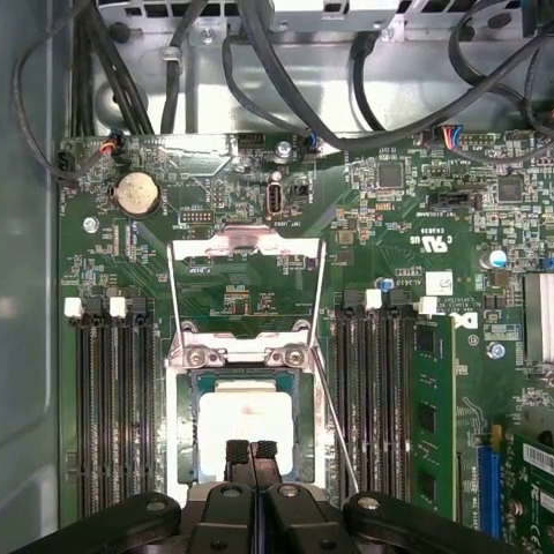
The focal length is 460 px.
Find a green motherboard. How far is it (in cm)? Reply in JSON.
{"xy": [375, 266], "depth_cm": 22.1}
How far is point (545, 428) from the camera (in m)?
0.18
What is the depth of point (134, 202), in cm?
21.9
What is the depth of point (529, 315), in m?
0.21
